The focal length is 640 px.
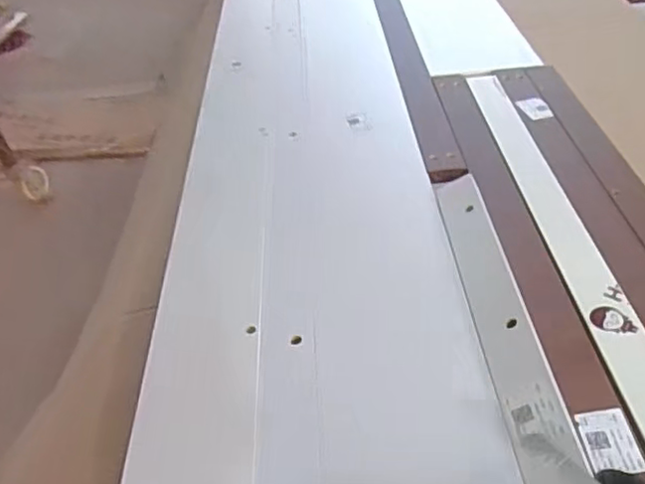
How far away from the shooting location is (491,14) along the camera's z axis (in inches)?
45.64

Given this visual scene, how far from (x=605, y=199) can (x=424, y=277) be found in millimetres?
241

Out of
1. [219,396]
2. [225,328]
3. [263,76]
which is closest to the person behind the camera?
[219,396]

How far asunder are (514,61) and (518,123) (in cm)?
20.7

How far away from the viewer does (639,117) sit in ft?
3.41

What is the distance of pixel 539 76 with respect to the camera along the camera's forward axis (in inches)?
37.95

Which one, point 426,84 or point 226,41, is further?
point 226,41

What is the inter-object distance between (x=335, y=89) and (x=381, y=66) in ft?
0.33

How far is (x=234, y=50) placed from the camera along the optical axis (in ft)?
3.83

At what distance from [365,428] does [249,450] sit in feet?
0.30

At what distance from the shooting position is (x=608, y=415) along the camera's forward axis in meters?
0.48

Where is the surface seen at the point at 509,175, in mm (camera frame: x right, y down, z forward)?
(227, -82, 755)

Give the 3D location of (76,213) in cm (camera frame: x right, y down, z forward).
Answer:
(-81.5, -9.2, 242.6)

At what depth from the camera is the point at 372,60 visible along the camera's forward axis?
41.96 inches

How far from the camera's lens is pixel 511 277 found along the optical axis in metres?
0.61

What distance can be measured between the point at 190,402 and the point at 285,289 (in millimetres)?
152

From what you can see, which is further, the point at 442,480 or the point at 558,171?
the point at 558,171

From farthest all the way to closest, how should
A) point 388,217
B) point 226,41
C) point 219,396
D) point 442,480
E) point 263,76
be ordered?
1. point 226,41
2. point 263,76
3. point 388,217
4. point 219,396
5. point 442,480

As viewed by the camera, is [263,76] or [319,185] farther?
[263,76]

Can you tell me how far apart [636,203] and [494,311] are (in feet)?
0.80

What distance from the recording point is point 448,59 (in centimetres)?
103.8

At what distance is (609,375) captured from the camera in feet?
1.68

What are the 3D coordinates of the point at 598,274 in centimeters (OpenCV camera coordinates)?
(27.9, 3.2, 60.8)
